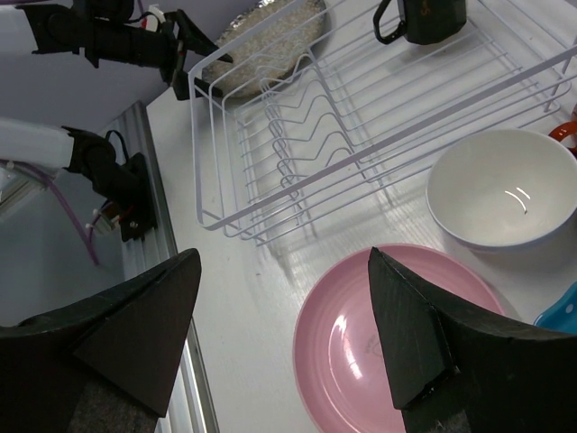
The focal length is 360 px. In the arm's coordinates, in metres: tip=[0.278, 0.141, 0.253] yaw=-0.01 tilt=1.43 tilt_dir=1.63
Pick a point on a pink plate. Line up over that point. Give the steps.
Pink plate: pixel (339, 365)
Spot straight below the gripper: (404, 352)
Error right in the image: about -0.065 m
Error up in the image: about -0.009 m
Image right, in the arm's axes = (cos(yaw), sin(yaw)) = (cos(-0.01), sin(-0.01)) = (1.000, -0.010)
Image up, in the arm's axes = (-sin(yaw), cos(yaw)) = (0.010, 1.000)
Move = error right * image right + error up * image up = -0.065 * (1.000, -0.010) + (-0.009) * (0.010, 1.000) = (-0.065, -0.008) m
New position = tip + move = (0.278, 0.141) + (-0.065, -0.008) = (0.213, 0.133) m
Length of the move = sqrt((-0.065)^2 + (-0.008)^2) = 0.065 m
Lined up before moving (within 0.02 m)? 0.065 >= 0.02, so no
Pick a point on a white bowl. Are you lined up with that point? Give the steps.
White bowl: pixel (501, 188)
Spot straight below the gripper: (404, 352)
Error right in the image: about 0.119 m
Error up in the image: about 0.139 m
Image right, in the arm's axes = (cos(yaw), sin(yaw)) = (cos(-0.01), sin(-0.01)) = (1.000, -0.010)
Image up, in the arm's axes = (-sin(yaw), cos(yaw)) = (0.010, 1.000)
Move = error right * image right + error up * image up = 0.119 * (1.000, -0.010) + 0.139 * (0.010, 1.000) = (0.120, 0.138) m
New position = tip + move = (0.278, 0.141) + (0.120, 0.138) = (0.398, 0.279) m
Length of the move = sqrt(0.120^2 + 0.138^2) = 0.183 m
Lined up (within 0.02 m)? 0.183 >= 0.02, so no
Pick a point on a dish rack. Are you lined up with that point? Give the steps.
Dish rack: pixel (365, 113)
Spot straight below the gripper: (404, 352)
Error right in the image: about -0.007 m
Error up in the image: about 0.316 m
Image right, in the arm's axes = (cos(yaw), sin(yaw)) = (cos(-0.01), sin(-0.01)) = (1.000, -0.010)
Image up, in the arm's axes = (-sin(yaw), cos(yaw)) = (0.010, 1.000)
Move = error right * image right + error up * image up = -0.007 * (1.000, -0.010) + 0.316 * (0.010, 1.000) = (-0.004, 0.316) m
New position = tip + move = (0.278, 0.141) + (-0.004, 0.316) = (0.274, 0.457) m
Length of the move = sqrt((-0.004)^2 + 0.316^2) = 0.316 m
Lined up (within 0.02 m)? 0.316 >= 0.02, so no
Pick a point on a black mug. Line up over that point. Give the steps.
Black mug: pixel (429, 22)
Spot straight below the gripper: (404, 352)
Error right in the image: about 0.099 m
Error up in the image: about 0.371 m
Image right, in the arm's axes = (cos(yaw), sin(yaw)) = (cos(-0.01), sin(-0.01)) = (1.000, -0.010)
Image up, in the arm's axes = (-sin(yaw), cos(yaw)) = (0.010, 1.000)
Move = error right * image right + error up * image up = 0.099 * (1.000, -0.010) + 0.371 * (0.010, 1.000) = (0.103, 0.370) m
New position = tip + move = (0.278, 0.141) + (0.103, 0.370) = (0.381, 0.511) m
Length of the move = sqrt(0.103^2 + 0.370^2) = 0.384 m
Lined up before moving (within 0.02 m)? 0.384 >= 0.02, so no
